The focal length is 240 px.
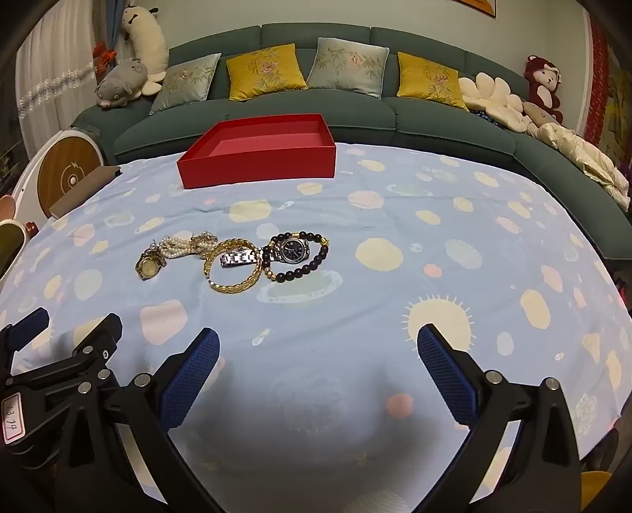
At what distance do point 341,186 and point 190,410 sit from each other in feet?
1.027

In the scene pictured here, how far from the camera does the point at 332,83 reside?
1.062 m

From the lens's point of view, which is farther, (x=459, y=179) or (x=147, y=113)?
(x=147, y=113)

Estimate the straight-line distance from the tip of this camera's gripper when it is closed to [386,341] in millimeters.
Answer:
71

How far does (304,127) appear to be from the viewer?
0.495 meters

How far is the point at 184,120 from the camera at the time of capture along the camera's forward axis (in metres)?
0.861

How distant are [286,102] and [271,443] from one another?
1.114 m

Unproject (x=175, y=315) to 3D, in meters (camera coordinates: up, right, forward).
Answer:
(-0.051, -0.121, 0.181)

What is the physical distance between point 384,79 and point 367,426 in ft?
4.982

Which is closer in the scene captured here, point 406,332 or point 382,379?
point 382,379

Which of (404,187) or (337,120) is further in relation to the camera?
(337,120)

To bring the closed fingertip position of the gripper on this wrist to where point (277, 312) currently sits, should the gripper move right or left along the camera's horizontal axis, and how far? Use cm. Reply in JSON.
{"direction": "left", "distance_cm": 3.2}

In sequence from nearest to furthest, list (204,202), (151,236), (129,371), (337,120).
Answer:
(129,371) < (151,236) < (204,202) < (337,120)

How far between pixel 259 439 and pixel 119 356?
0.140m

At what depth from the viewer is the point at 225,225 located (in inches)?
10.52

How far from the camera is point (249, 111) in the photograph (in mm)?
868

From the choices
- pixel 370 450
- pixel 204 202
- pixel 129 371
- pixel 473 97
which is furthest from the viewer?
pixel 473 97

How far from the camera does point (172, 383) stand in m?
0.063

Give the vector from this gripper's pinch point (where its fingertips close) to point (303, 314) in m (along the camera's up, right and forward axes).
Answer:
(-0.009, -0.011, 0.058)

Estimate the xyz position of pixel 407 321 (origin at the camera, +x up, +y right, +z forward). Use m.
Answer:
(-0.052, 0.073, 0.182)

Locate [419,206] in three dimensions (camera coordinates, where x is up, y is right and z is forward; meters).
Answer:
(0.065, 0.138, 0.299)

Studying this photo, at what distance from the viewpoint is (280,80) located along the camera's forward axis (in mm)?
1019

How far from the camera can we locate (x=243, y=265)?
0.224m

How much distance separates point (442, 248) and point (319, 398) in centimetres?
19.9

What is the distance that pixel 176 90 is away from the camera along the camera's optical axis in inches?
39.09

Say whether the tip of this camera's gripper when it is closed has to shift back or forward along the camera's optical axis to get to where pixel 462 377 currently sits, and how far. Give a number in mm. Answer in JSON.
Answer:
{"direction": "back", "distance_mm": 64}

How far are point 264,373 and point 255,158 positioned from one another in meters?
0.278
